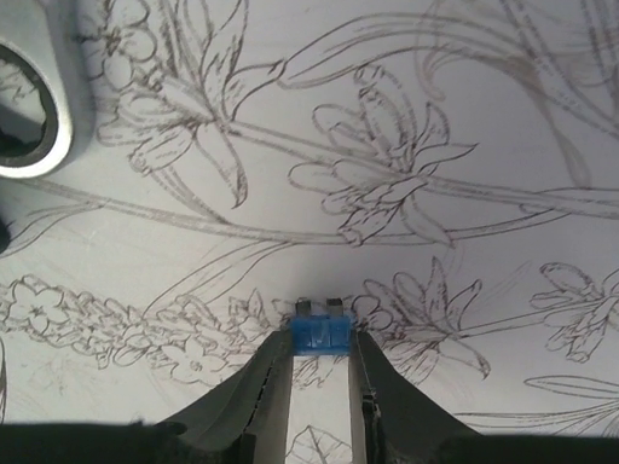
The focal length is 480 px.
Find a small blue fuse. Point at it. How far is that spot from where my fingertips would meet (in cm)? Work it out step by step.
Where the fingertips would meet: at (307, 343), depth ≈ 14.9 cm
Small blue fuse: at (317, 334), depth ≈ 14.5 cm
Forward = object depth - fingertip depth = 14.5 - 14.9 = -0.4 cm
Right of the fingertips ≈ 0.3 cm
Down from the fingertips ≈ -0.3 cm
Total distance = sqrt(forward^2 + right^2 + down^2) = sqrt((-0.4)^2 + 0.3^2 + (-0.3)^2) = 0.6 cm
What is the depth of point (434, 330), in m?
0.15
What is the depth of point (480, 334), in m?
0.15
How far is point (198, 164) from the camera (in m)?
0.12
